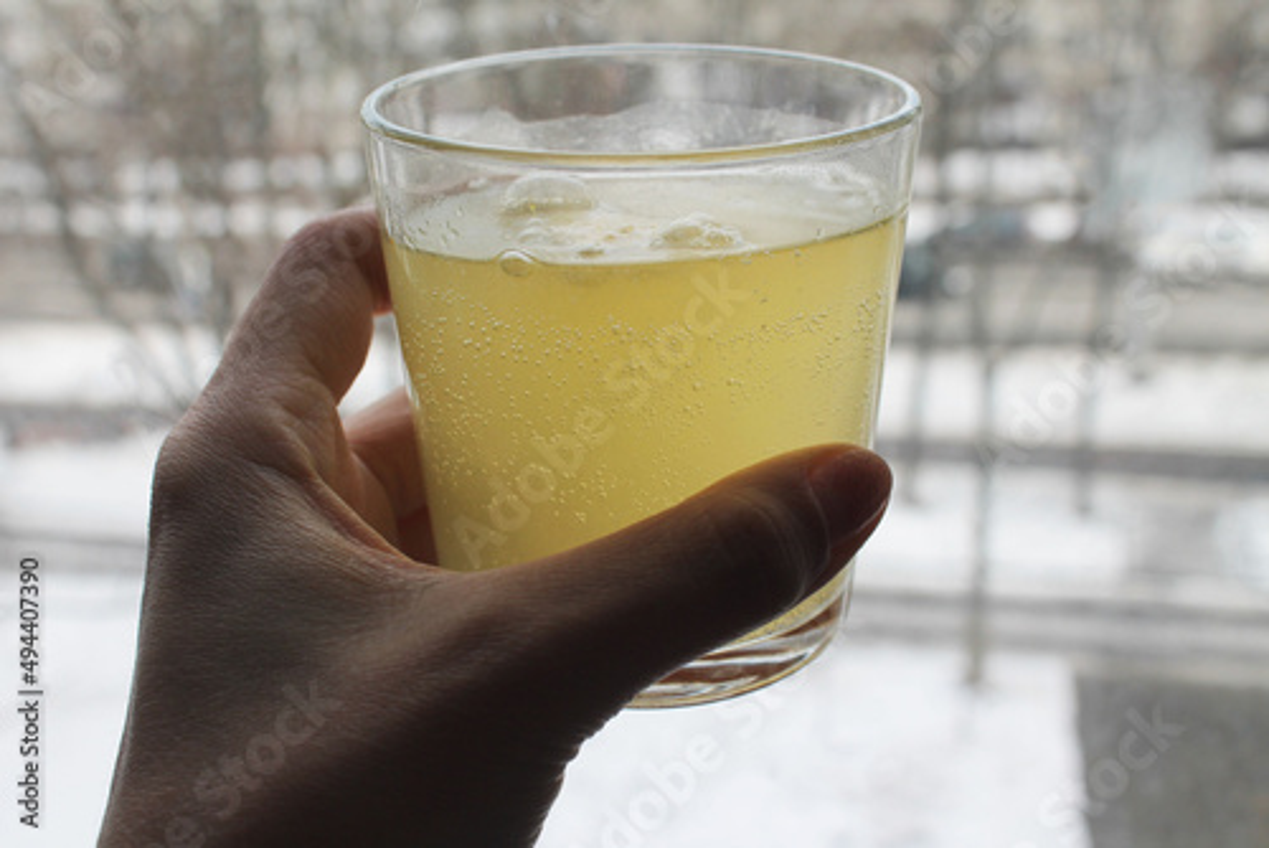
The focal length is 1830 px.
Query: Determine the physical width of the drinking glass. (in centimetres) Number only.
Result: 7.4
